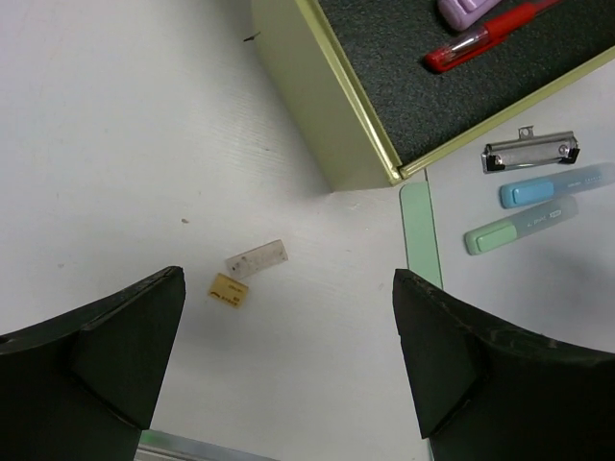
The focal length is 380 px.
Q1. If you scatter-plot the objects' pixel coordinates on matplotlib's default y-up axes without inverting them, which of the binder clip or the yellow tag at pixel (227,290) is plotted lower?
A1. the binder clip

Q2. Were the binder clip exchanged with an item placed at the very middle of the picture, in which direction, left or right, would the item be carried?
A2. right

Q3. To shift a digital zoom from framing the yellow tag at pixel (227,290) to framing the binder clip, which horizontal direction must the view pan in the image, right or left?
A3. right

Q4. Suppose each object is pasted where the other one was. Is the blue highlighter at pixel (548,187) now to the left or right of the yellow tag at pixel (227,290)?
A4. left

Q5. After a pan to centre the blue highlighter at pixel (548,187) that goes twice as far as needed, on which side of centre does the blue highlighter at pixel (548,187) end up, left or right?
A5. left

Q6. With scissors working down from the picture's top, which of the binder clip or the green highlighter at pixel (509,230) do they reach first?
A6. the binder clip

